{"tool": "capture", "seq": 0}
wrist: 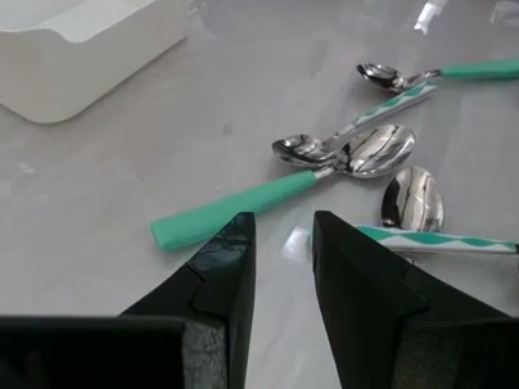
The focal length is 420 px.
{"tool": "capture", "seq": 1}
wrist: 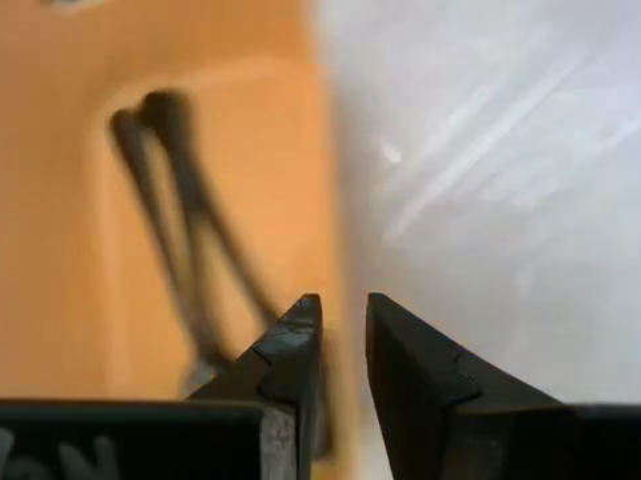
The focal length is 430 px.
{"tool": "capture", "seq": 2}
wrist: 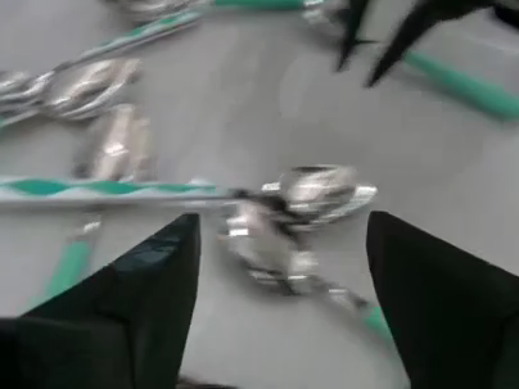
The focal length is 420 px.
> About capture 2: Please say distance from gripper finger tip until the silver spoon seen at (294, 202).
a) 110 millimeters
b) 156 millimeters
a) 110 millimeters
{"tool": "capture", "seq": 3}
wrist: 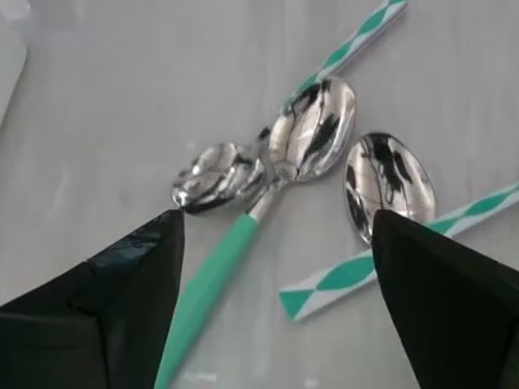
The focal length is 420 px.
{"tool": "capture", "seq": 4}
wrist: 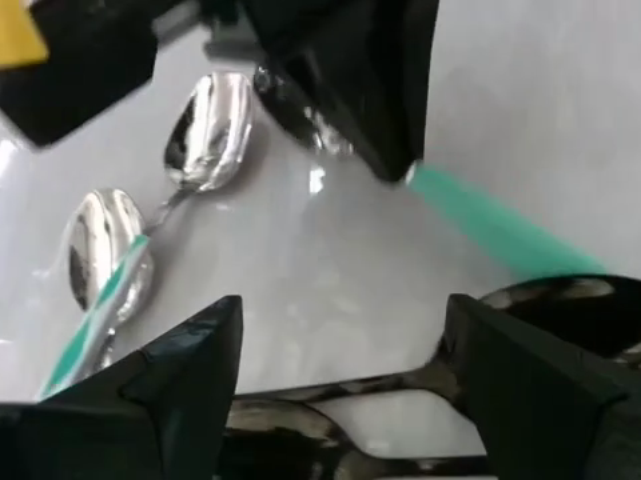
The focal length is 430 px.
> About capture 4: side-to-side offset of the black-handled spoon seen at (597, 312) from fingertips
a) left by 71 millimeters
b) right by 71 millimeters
b) right by 71 millimeters
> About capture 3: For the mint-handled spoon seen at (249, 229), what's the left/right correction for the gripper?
left by 6 millimeters
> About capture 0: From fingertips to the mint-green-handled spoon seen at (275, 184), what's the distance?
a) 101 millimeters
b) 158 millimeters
b) 158 millimeters
